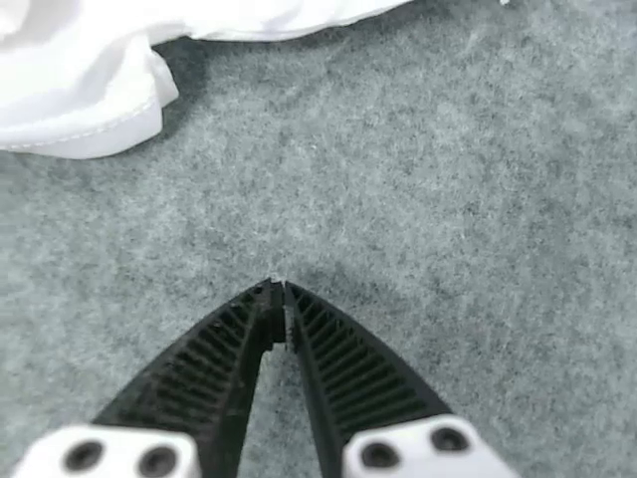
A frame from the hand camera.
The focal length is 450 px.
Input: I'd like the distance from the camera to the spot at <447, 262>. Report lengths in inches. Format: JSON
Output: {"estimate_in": 5.8}
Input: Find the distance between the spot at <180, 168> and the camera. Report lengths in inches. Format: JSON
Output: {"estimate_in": 5.5}
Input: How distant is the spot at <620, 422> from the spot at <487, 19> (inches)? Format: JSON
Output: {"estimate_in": 5.6}
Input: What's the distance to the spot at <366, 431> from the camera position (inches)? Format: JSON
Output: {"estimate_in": 3.0}
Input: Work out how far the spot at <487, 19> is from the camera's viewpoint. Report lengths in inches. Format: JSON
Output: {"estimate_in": 6.1}
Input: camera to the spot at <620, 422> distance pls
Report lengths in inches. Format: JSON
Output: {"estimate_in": 6.0}
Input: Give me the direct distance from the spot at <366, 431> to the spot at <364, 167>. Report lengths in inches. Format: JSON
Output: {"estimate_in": 3.5}
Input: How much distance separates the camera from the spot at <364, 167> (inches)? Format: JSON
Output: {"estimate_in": 5.7}
